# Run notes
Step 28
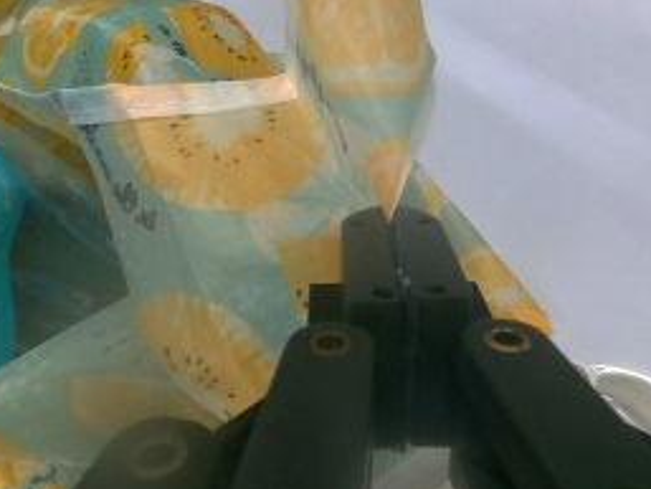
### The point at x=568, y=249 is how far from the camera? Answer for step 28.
10 inches

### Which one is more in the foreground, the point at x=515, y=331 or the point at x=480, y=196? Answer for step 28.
The point at x=515, y=331

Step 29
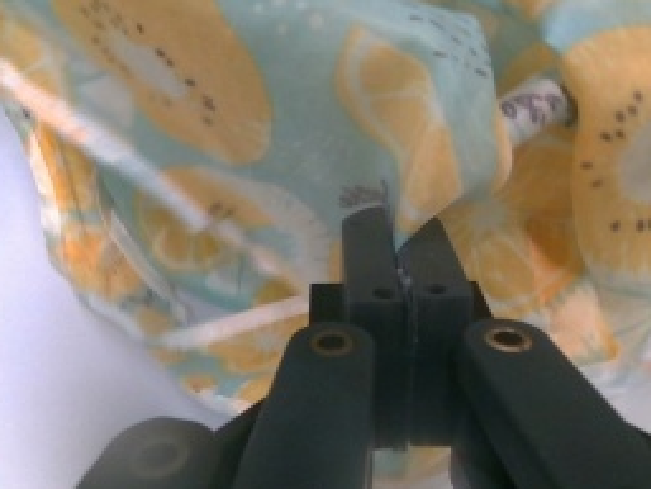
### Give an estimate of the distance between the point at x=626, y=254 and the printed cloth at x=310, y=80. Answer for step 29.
3 inches

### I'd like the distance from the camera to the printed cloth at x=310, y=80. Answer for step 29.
4 inches

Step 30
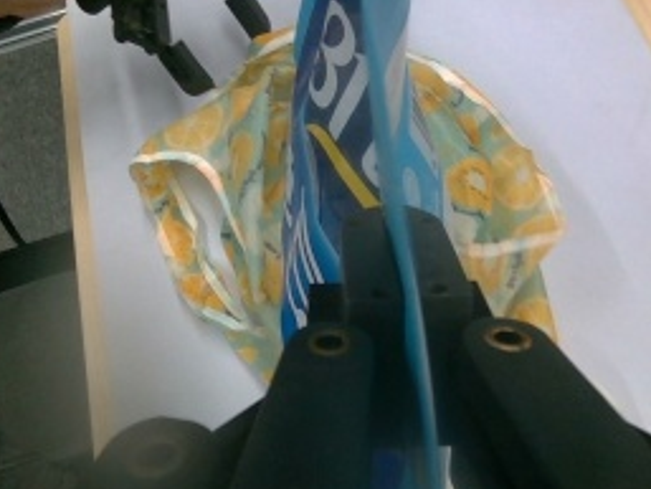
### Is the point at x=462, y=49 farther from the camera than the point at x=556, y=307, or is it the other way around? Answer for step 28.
The point at x=462, y=49

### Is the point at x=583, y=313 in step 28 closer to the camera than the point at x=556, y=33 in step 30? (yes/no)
Yes

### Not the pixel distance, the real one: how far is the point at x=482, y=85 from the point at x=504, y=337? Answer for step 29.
2 inches

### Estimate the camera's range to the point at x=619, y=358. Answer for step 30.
15 inches

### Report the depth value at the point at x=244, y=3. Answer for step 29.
4 inches

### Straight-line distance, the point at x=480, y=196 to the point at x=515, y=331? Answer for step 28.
8 inches

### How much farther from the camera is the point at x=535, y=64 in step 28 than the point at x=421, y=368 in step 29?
8 inches

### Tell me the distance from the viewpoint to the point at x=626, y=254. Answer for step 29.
5 inches

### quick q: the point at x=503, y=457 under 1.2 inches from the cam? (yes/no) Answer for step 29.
No

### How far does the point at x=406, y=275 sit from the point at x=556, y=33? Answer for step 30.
18 inches

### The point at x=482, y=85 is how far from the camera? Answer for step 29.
4 inches

